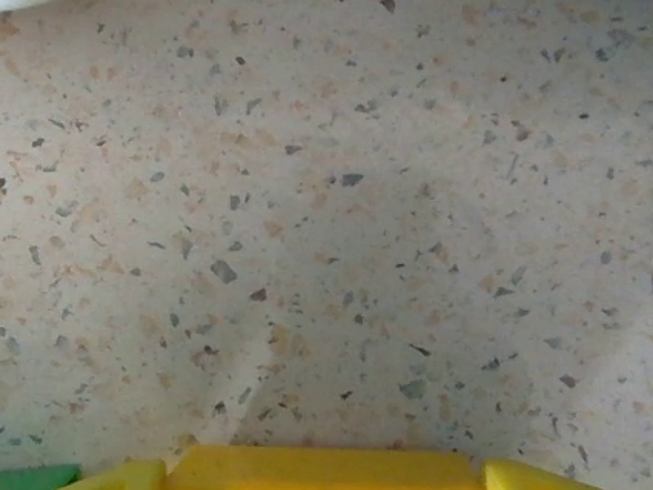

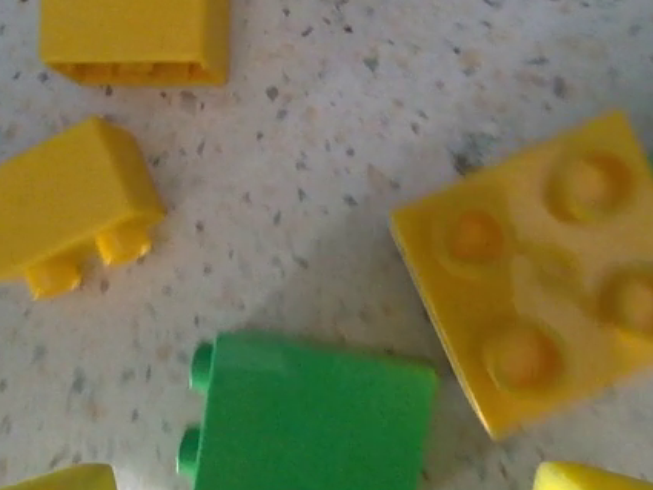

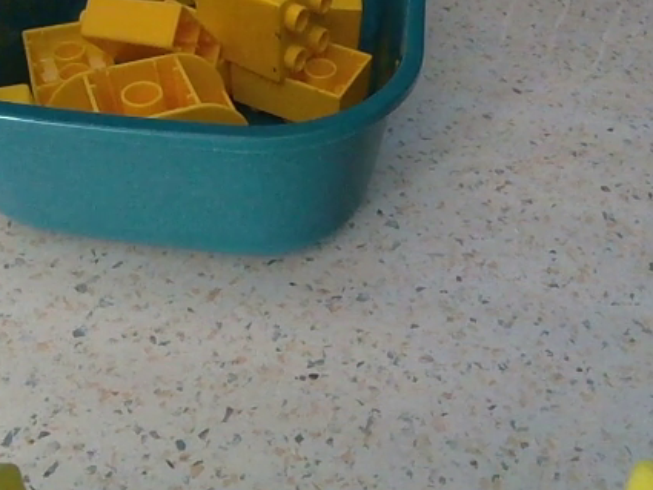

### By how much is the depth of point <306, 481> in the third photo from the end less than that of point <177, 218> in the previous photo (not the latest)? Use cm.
3.3

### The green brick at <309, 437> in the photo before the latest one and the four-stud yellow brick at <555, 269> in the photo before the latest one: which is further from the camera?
green brick

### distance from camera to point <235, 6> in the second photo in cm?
12.0

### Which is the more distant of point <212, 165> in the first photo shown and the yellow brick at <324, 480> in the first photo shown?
point <212, 165> in the first photo shown

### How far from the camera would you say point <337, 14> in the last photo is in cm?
25.1

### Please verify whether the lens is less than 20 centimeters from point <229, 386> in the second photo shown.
Yes

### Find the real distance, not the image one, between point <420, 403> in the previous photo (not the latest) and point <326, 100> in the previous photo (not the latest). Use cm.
5.9

